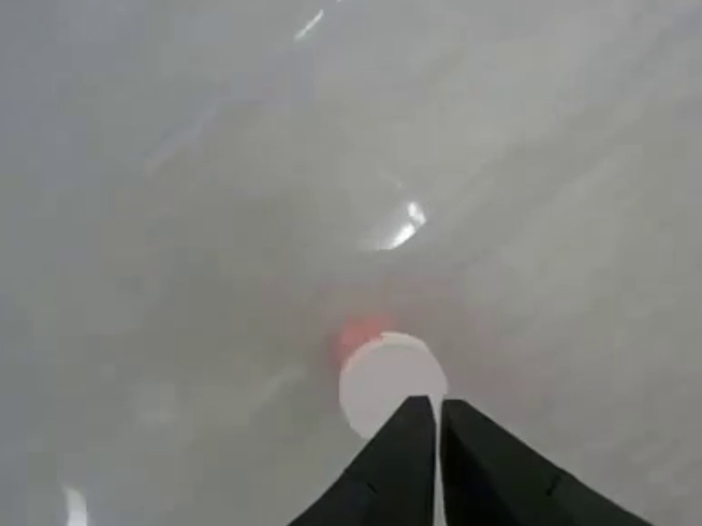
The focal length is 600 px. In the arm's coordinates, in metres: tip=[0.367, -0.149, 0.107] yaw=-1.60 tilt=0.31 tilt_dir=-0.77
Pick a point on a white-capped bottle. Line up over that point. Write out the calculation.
White-capped bottle: at (389, 380)
Where the gripper would land: (390, 374)
Gap right in the image ~ -0.001 m
Gap up in the image ~ -0.002 m
Image right, in the arm's axes = (cos(yaw), sin(yaw)) = (cos(-1.60), sin(-1.60)) = (-0.029, -1.000)
Image up, in the arm's axes = (-sin(yaw), cos(yaw)) = (1.000, -0.029)
Move = gap right * image right + gap up * image up = -0.001 * (-0.029, -1.000) + (-0.002) * (1.000, -0.029) = (-0.002, 0.001) m
New position = tip + move = (0.367, -0.149) + (-0.002, 0.001) = (0.365, -0.148) m
Distance to move = sqrt((-0.002)**2 + 0.001**2) = 0.002 m
Lined up already (within 0.02 m)? 0.002 < 0.02, so yes
